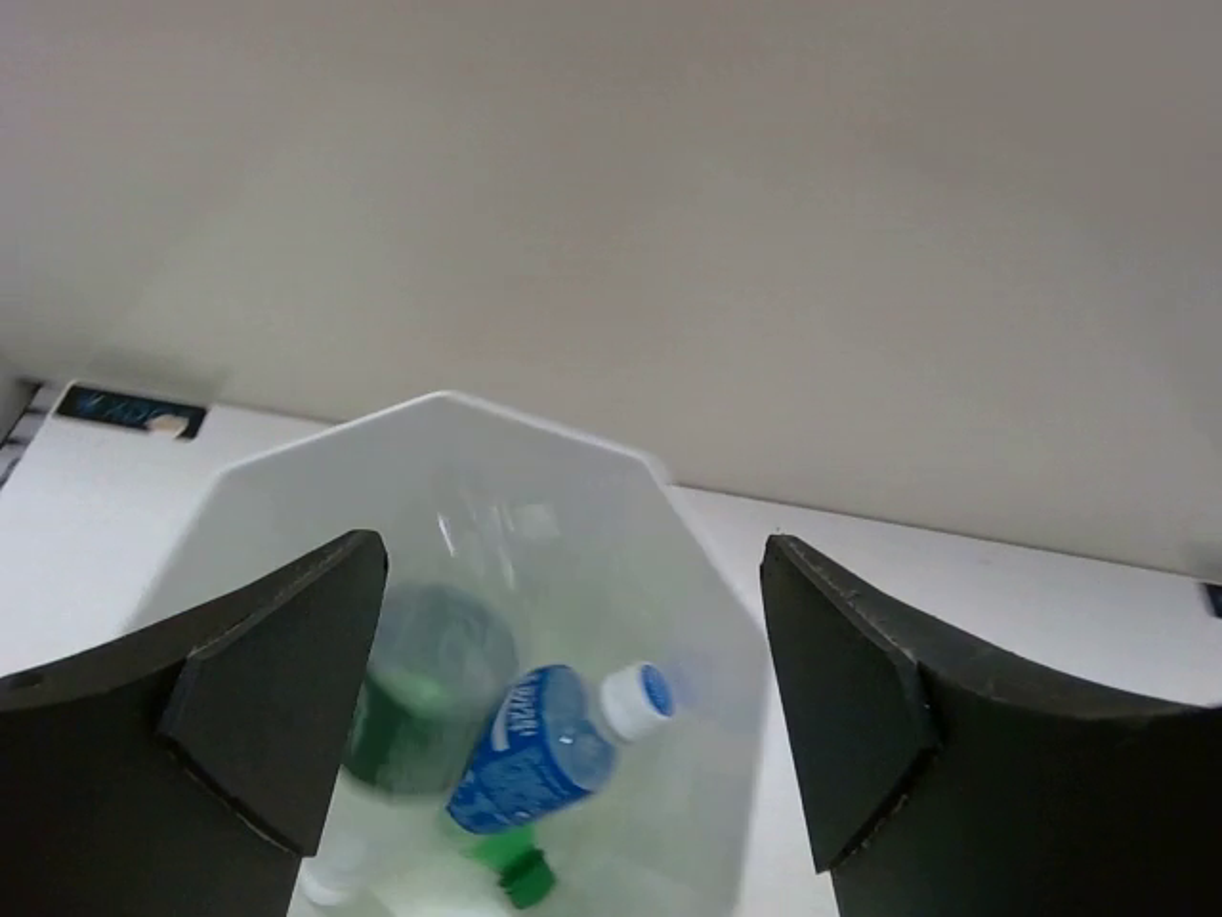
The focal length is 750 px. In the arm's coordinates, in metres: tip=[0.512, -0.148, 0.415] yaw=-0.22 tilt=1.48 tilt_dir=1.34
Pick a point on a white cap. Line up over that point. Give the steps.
White cap: pixel (321, 885)
Spot straight below the gripper: (488, 792)
Error right in the picture ≈ -0.087 m
Error up in the picture ≈ -0.029 m
Picture right, in the arm's axes = (cos(yaw), sin(yaw)) = (cos(-0.22), sin(-0.22)) = (0.976, -0.218)
Picture up, in the arm's axes = (-sin(yaw), cos(yaw)) = (0.218, 0.976)
Move = error right × picture right + error up × picture up = -0.087 × (0.976, -0.218) + (-0.029) × (0.218, 0.976) = (-0.091, -0.009) m
New position = tip + move = (0.512, -0.148) + (-0.091, -0.009) = (0.421, -0.157) m
Distance to move = √((-0.091)² + (-0.009)²) = 0.091 m
Lined up already (within 0.02 m)? 0.091 ≥ 0.02, so no
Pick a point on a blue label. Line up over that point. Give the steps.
Blue label: pixel (539, 742)
Spot straight below the gripper: (488, 792)
Error right in the picture ≈ 0.019 m
Error up in the picture ≈ 0.017 m
Picture right, in the arm's axes = (cos(yaw), sin(yaw)) = (cos(-0.22), sin(-0.22)) = (0.976, -0.218)
Picture up, in the arm's axes = (-sin(yaw), cos(yaw)) = (0.218, 0.976)
Move = error right × picture right + error up × picture up = 0.019 × (0.976, -0.218) + 0.017 × (0.218, 0.976) = (0.022, 0.012) m
New position = tip + move = (0.512, -0.148) + (0.022, 0.012) = (0.534, -0.136) m
Distance to move = √(0.022² + 0.012²) = 0.025 m
Lined up already (within 0.02 m)? 0.025 ≥ 0.02, so no
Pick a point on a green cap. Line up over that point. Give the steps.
Green cap: pixel (520, 881)
Spot straight below the gripper: (488, 792)
Error right in the picture ≈ 0.028 m
Error up in the picture ≈ -0.026 m
Picture right, in the arm's axes = (cos(yaw), sin(yaw)) = (cos(-0.22), sin(-0.22)) = (0.976, -0.218)
Picture up, in the arm's axes = (-sin(yaw), cos(yaw)) = (0.218, 0.976)
Move = error right × picture right + error up × picture up = 0.028 × (0.976, -0.218) + (-0.026) × (0.218, 0.976) = (0.022, -0.031) m
New position = tip + move = (0.512, -0.148) + (0.022, -0.031) = (0.534, -0.179) m
Distance to move = √(0.022² + (-0.031)²) = 0.038 m
Lined up already (within 0.02 m)? 0.038 ≥ 0.02, so no
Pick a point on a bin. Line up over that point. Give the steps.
Bin: pixel (449, 405)
Spot straight below the gripper: (488, 792)
Error right in the picture ≈ -0.035 m
Error up in the picture ≈ 0.116 m
Picture right, in the arm's axes = (cos(yaw), sin(yaw)) = (cos(-0.22), sin(-0.22)) = (0.976, -0.218)
Picture up, in the arm's axes = (-sin(yaw), cos(yaw)) = (0.218, 0.976)
Move = error right × picture right + error up × picture up = -0.035 × (0.976, -0.218) + 0.116 × (0.218, 0.976) = (-0.009, 0.121) m
New position = tip + move = (0.512, -0.148) + (-0.009, 0.121) = (0.503, -0.027) m
Distance to move = √((-0.009)² + 0.121²) = 0.121 m
Lined up already (within 0.02 m)? 0.121 ≥ 0.02, so no
